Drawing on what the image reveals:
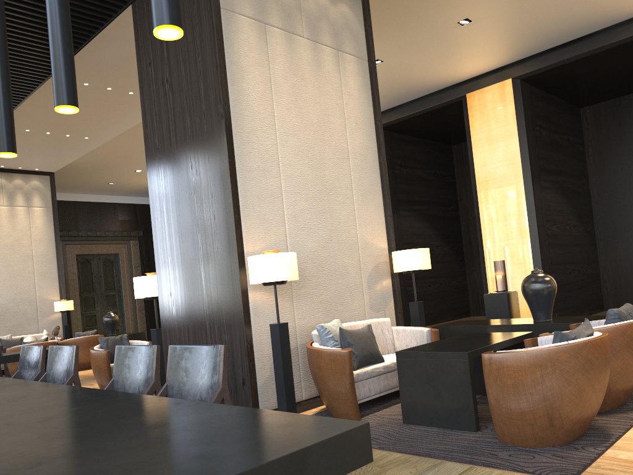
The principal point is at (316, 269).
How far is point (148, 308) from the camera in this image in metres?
16.7

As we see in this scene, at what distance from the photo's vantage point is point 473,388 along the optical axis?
140 inches

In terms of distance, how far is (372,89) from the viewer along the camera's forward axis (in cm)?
585

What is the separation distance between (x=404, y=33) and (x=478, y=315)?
7.35 meters

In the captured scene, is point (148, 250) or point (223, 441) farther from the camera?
point (148, 250)

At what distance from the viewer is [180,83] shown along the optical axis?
4748 millimetres

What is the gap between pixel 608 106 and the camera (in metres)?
10.8

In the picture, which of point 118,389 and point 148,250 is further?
point 148,250

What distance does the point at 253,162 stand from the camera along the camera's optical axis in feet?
14.9

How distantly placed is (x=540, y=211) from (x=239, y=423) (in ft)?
28.7

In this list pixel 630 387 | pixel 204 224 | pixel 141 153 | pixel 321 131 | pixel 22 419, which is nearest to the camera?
pixel 22 419

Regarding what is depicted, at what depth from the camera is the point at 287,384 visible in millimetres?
4120

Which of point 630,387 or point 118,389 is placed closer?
point 118,389

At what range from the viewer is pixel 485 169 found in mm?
9485

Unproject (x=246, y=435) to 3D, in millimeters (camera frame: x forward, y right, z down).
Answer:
(1285, -163, 389)

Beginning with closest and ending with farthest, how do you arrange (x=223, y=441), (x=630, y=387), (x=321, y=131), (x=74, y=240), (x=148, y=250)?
(x=223, y=441)
(x=630, y=387)
(x=321, y=131)
(x=74, y=240)
(x=148, y=250)

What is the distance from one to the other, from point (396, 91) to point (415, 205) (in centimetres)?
277

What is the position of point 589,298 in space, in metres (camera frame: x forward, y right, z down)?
(10.41, 5.19, 0.54)

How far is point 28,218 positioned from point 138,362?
1023cm

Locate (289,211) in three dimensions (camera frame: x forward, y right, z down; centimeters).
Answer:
(479, -24, -51)

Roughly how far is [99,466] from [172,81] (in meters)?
4.30

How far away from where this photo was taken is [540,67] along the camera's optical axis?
28.7ft

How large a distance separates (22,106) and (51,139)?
1726 millimetres
